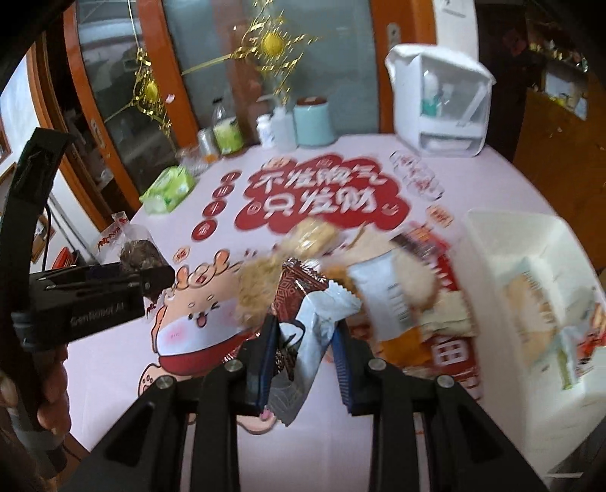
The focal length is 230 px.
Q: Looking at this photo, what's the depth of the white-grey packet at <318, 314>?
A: Around 112 millimeters.
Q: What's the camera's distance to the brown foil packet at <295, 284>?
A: 126 millimeters or so.
